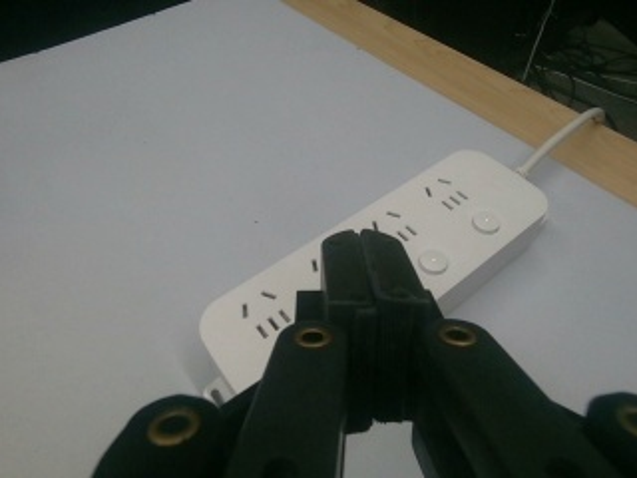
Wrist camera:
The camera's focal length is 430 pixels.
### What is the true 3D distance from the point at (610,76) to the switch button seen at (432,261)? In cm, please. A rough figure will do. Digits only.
196

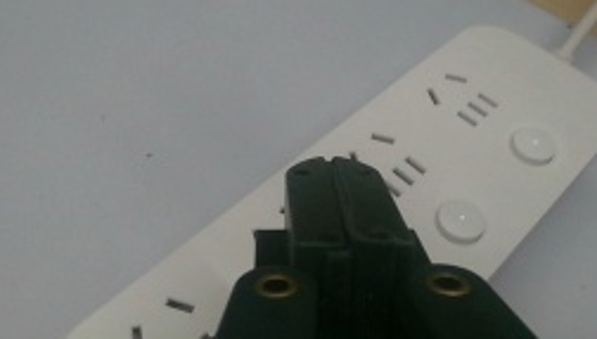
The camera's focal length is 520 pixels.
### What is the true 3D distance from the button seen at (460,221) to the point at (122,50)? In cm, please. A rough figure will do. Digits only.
17

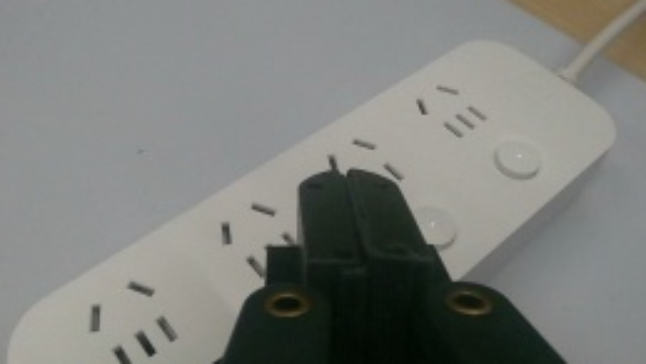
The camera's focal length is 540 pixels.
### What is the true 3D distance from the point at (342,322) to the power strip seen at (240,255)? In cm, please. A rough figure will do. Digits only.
8

